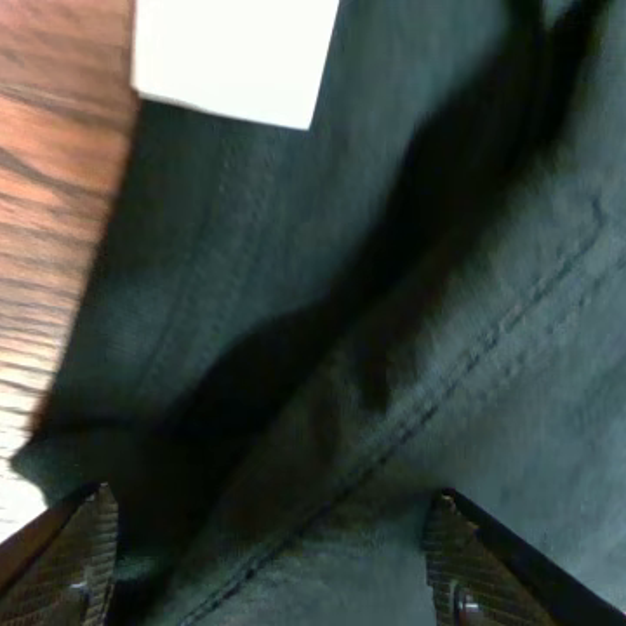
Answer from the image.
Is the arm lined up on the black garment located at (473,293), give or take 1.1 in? no
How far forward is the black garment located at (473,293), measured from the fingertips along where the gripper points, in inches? approximately 1.1 in
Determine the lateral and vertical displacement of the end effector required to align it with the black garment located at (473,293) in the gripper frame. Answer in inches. right by 1.5 in; up by 1.1 in
